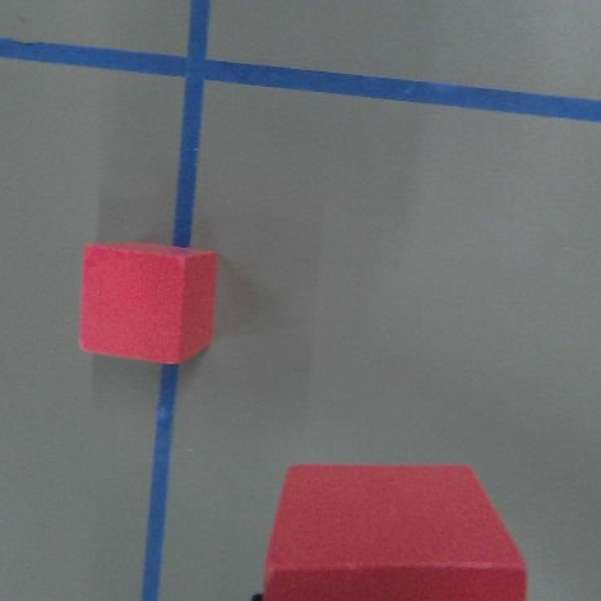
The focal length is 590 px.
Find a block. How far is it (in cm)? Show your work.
Location: (373, 539)
Edges: (271, 539), (512, 539)
Apparent size = 512 - 271 = 241 px
Real size ≈ 5.0 cm
Depth = focal length · real size / apparent size = 590 · 5.0 / 241 = 12.2 cm
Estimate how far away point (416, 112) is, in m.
0.29
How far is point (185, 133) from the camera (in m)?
0.30
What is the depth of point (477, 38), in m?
0.28
